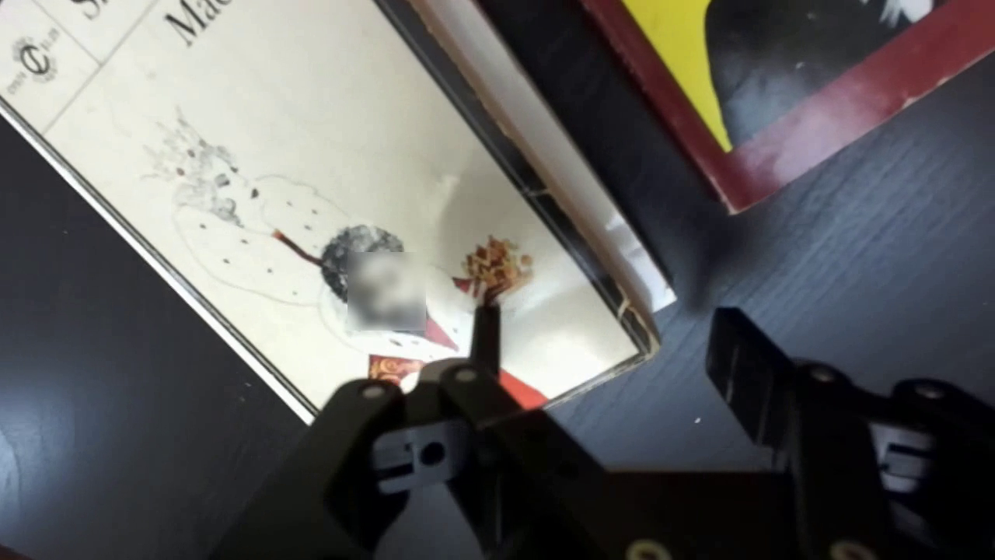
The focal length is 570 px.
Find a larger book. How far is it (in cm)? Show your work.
Position in the image: (578, 187)
Edges: (531, 163), (569, 136)
Size in pixels = sqrt((569 - 531)**2 + (163 - 136)**2) = 47 px
Physical size ~ 1.3 cm
Distance = focal length * physical size / size in pixels = 570 * 1.3 / 47 = 15.8 cm
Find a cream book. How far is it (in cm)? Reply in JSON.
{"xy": [311, 155], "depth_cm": 16.5}
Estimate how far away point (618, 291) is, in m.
0.168
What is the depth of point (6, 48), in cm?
16.6
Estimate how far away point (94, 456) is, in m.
0.241
